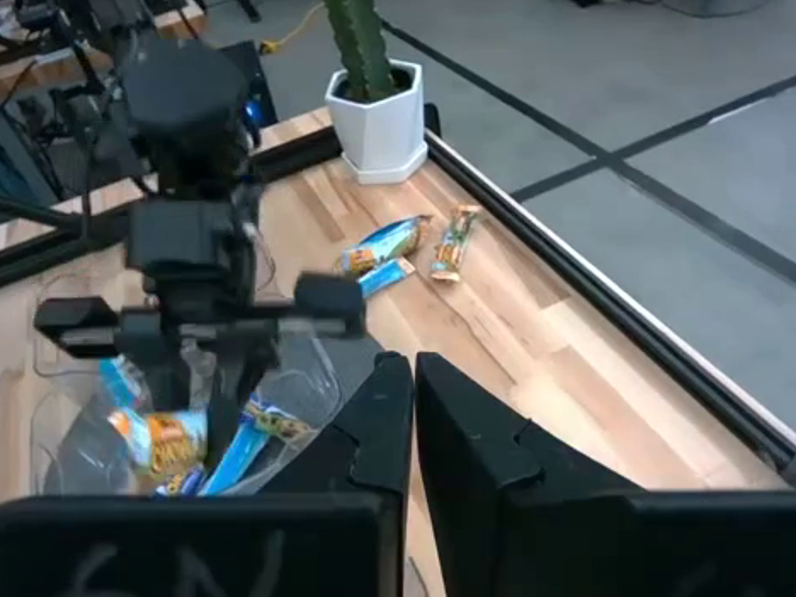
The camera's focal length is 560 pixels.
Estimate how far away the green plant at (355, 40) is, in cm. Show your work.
Actual size ≈ 6.0 cm
Endpoints: (337, 45), (382, 35)
Size in pixels = √((382 − 337)² + (45 − 35)²) = 46 px
Distance = focal length × actual size ÷ size in pixels = 560 × 6.0 ÷ 46 = 73.0 cm
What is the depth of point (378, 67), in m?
0.745
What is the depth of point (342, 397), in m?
0.573
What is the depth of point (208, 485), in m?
0.493
